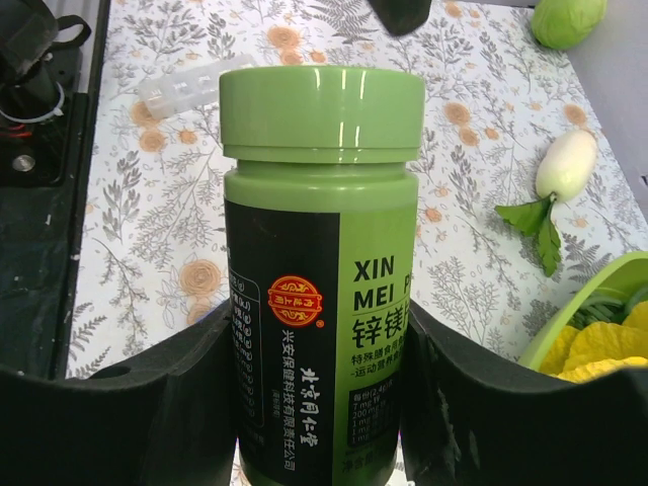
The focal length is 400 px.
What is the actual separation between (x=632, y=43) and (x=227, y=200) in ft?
2.393

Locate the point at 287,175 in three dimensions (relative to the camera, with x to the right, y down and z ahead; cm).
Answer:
(-0.8, -1.5, 8.2)

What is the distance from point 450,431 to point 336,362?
0.089ft

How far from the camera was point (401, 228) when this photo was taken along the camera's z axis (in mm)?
90

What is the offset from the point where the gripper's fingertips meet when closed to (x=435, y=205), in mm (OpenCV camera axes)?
(138, -71, 337)

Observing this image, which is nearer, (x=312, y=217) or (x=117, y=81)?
(x=312, y=217)

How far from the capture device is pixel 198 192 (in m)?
0.434

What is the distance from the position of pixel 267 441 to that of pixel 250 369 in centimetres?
1.9

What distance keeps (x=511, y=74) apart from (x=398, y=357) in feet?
2.131

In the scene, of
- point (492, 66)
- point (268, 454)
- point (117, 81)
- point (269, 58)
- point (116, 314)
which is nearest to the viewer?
point (268, 454)

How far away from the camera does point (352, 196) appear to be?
0.081 metres

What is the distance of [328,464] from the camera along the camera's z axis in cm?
9.7

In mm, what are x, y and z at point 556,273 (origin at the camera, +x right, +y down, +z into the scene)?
(281, 32, 479)

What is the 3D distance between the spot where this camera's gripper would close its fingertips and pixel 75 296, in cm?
32.3

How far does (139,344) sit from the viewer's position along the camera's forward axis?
0.364m

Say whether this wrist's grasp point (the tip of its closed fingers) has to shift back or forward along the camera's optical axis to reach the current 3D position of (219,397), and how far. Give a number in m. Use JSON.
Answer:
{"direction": "back", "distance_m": 0.050}

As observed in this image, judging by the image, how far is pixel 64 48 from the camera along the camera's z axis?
0.464 m

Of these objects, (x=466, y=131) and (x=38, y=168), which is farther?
(x=466, y=131)

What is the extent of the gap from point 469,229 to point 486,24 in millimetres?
396

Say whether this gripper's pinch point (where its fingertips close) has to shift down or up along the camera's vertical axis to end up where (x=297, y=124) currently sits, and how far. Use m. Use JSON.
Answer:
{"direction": "up", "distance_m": 0.043}

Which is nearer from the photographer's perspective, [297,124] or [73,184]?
[297,124]

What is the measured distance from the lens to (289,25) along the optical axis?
564 mm

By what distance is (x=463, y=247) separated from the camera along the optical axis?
1.537ft

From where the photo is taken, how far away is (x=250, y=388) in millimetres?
99

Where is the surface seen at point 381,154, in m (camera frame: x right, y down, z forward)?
(0.012, -0.019, 0.083)

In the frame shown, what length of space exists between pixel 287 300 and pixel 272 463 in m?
0.045

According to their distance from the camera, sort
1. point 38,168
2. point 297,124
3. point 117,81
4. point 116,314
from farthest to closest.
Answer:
1. point 117,81
2. point 38,168
3. point 116,314
4. point 297,124
